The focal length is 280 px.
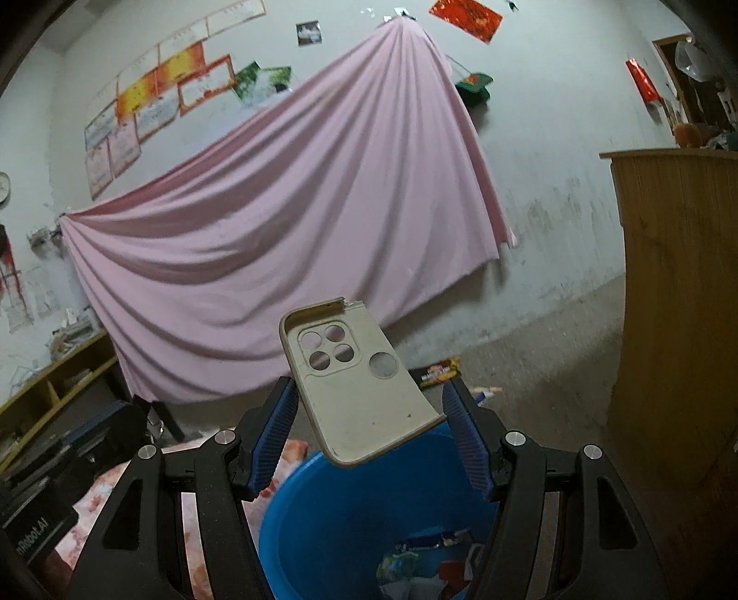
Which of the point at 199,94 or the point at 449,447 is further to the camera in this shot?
the point at 199,94

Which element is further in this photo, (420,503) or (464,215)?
(464,215)

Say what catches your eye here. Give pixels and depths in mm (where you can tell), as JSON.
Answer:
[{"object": "wooden cabinet", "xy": [678, 300]}, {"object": "beige phone case", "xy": [360, 383], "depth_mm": 122}]

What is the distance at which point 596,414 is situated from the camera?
601mm

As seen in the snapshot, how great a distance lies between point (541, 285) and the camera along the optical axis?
1.124 meters

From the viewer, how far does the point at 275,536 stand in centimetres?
21.6

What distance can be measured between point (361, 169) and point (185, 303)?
83.2cm

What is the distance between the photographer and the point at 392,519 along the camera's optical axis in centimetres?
35.6

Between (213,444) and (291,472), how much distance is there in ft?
1.020

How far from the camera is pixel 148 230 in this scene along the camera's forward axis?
0.857 metres

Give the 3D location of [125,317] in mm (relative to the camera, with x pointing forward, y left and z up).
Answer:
(887, 1027, -37)

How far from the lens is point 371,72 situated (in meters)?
0.785

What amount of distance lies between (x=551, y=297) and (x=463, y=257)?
0.569 m

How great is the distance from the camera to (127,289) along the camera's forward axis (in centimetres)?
87.8

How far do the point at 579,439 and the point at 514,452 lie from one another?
812 millimetres

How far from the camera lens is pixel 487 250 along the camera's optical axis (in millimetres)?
952

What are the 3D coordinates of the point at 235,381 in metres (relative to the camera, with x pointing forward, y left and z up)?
(1.008, 0.517, -0.288)

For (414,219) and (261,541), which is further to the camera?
(414,219)
